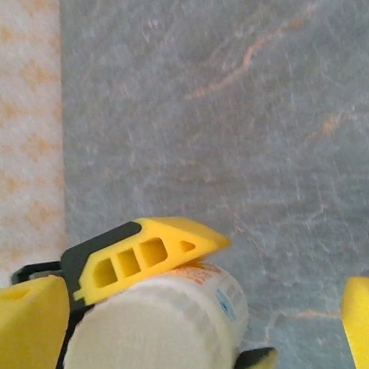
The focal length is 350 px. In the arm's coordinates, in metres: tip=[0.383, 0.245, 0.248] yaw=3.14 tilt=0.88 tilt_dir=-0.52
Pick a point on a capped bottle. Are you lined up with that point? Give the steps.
Capped bottle: at (155, 335)
Going straight down, the gripper lands at: (205, 293)
Gap right in the image ≈ -0.004 m
Gap up in the image ≈ -0.008 m
Image right, in the arm's axes = (cos(yaw), sin(yaw)) = (cos(3.14), sin(3.14)) = (-1.000, 0.002)
Image up, in the arm's axes = (-sin(yaw), cos(yaw)) = (-0.002, -1.000)
Move = gap right × image right + gap up × image up = -0.004 × (-1.000, 0.002) + (-0.008) × (-0.002, -1.000) = (0.004, 0.008) m
Goal = tip + move = (0.383, 0.245) + (0.004, 0.008) = (0.387, 0.253) m
Length of the move = √(0.004² + 0.008²) = 0.009 m
Lined up (within 0.02 m)? 0.009 < 0.02, so yes
